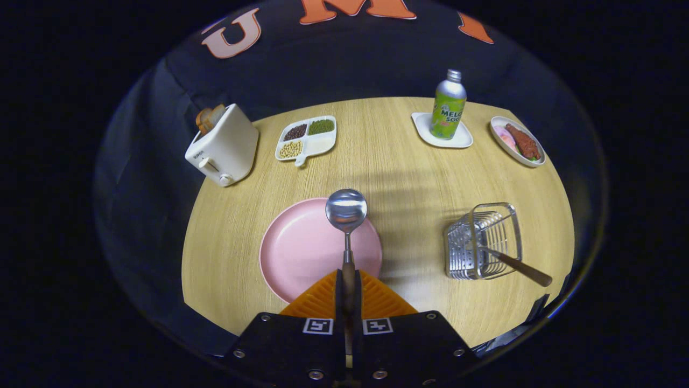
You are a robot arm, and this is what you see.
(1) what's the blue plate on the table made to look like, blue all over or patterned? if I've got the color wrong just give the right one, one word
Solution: Pink
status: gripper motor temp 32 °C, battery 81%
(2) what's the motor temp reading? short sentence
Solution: The gripper motor is at 32 °C.
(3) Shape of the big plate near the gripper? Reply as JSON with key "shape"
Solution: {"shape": "round"}
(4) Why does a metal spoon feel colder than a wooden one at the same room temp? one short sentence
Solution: Metal conducts heat away from your hand faster than wood does.
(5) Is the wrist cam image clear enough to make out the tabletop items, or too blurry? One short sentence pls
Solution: It's clear enough to make out the items on the table.
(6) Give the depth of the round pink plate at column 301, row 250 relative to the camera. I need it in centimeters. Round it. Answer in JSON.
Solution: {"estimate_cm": 28}
